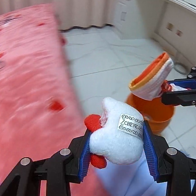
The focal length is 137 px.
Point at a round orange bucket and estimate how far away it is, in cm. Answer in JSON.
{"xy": [154, 114], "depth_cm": 75.1}
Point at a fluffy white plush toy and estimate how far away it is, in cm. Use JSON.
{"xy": [118, 141], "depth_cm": 9.5}
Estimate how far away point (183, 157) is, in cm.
6.9
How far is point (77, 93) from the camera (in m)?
0.997
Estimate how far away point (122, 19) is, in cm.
150.8
